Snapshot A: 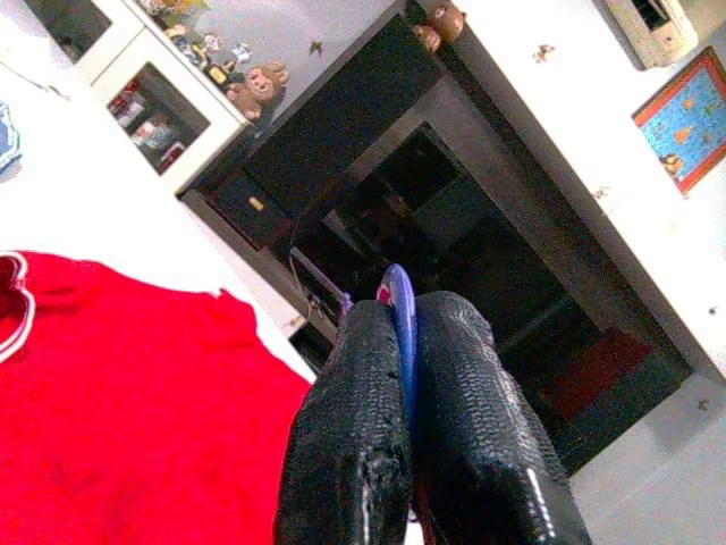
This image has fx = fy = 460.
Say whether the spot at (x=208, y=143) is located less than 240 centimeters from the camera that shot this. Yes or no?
Yes

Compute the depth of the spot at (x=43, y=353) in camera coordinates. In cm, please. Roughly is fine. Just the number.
29

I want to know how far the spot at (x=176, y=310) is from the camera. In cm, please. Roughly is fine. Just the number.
49

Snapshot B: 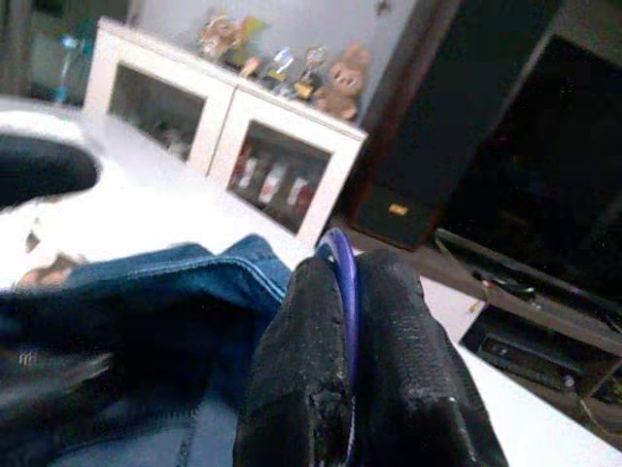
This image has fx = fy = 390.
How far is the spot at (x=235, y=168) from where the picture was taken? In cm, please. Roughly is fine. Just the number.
111

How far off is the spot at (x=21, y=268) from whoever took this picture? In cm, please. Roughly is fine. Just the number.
31

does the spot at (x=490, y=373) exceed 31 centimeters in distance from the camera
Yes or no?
Yes

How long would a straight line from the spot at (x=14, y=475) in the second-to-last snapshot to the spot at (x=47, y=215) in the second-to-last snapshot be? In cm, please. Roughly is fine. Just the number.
31

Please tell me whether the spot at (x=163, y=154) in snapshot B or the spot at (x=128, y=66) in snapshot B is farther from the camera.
spot at (x=128, y=66) in snapshot B

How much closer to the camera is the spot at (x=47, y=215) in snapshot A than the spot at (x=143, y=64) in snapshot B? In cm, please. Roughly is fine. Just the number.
55

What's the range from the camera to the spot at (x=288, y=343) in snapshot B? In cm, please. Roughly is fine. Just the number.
6

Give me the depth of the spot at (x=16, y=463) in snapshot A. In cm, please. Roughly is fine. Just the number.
22

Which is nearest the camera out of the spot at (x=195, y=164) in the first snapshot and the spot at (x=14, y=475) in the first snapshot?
spot at (x=14, y=475) in the first snapshot

